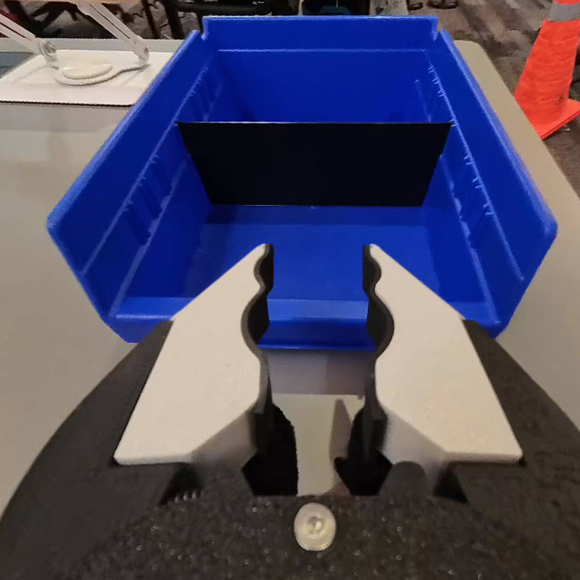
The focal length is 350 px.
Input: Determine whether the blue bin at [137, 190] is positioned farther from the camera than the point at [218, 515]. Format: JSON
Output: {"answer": true}
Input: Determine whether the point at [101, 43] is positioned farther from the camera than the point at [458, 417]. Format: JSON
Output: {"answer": true}
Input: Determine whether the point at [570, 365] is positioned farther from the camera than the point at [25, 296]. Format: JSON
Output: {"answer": false}
